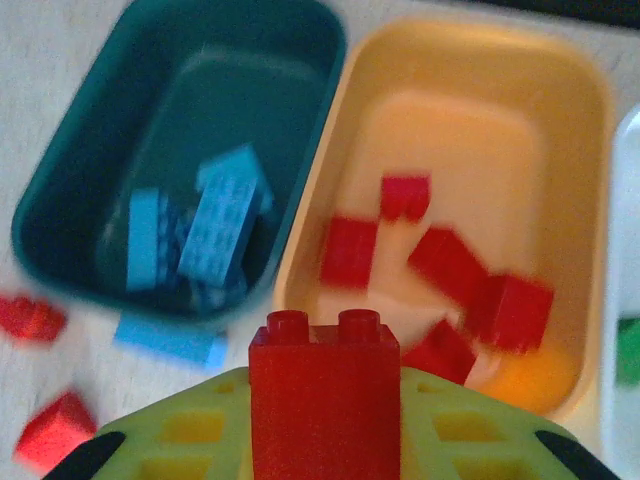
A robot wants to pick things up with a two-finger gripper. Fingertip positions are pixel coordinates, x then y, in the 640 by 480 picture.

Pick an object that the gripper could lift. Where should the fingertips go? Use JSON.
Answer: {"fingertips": [[368, 200], [433, 206]]}

